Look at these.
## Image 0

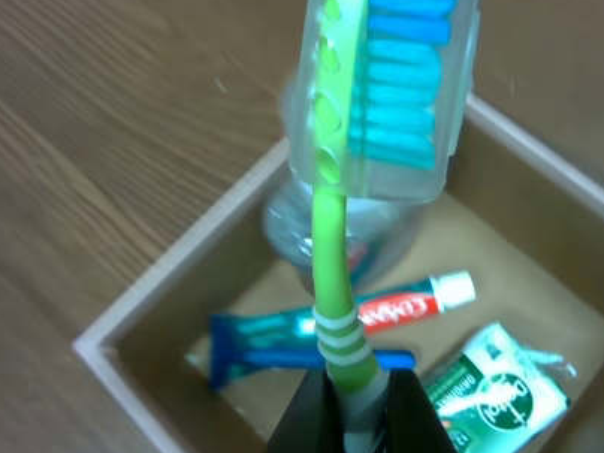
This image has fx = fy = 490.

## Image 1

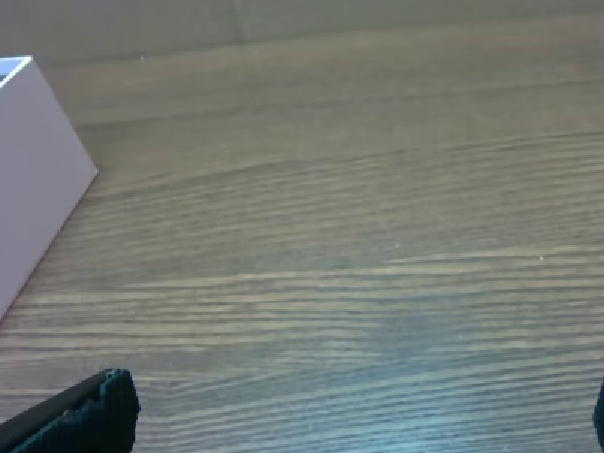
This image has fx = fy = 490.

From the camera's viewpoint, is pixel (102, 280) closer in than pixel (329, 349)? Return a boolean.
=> false
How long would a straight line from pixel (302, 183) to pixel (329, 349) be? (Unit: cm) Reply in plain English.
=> roughly 15.2 cm
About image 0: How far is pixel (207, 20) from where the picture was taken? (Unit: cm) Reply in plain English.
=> Close to 37.1 cm.
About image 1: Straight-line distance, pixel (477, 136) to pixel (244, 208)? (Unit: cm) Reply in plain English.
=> Close to 20.0 cm.
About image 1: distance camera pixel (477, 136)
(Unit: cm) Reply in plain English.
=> Somewhere near 39.2 cm.
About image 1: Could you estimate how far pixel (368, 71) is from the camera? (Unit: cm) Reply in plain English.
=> I'd estimate 50.4 cm.
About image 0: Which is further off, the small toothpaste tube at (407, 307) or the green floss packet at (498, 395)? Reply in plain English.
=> I'd go with the small toothpaste tube.
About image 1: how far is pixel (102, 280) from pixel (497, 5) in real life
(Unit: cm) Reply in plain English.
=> 51.6 cm or so.
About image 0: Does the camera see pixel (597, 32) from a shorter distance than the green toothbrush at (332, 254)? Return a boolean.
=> false
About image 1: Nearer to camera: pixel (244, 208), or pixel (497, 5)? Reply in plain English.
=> Pixel (244, 208) is nearer.
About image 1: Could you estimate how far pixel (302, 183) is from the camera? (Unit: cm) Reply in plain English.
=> Estimated at 38.2 cm.
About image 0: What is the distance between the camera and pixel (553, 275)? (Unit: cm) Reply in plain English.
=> That's 27.1 cm.
